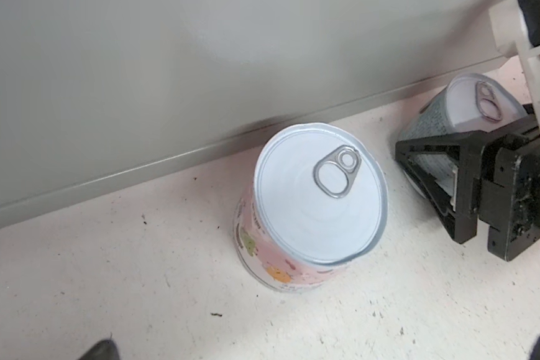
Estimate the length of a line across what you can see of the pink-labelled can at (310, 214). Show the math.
Physical size: about 6.9 cm
Edges: (263, 149), (347, 263)
Apparent size = sqrt((347 - 263)^2 + (263 - 149)^2) = 142 px
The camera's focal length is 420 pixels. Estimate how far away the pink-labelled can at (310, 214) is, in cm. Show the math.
Depth = focal length * physical size / apparent size = 420 * 6.9 / 142 = 20.4 cm
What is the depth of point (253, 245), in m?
0.222
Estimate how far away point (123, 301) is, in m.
0.215
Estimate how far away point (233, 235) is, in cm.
25.0
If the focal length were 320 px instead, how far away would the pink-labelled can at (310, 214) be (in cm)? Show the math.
Depth = focal length * physical size / apparent size = 320 * 6.9 / 142 = 15.5 cm
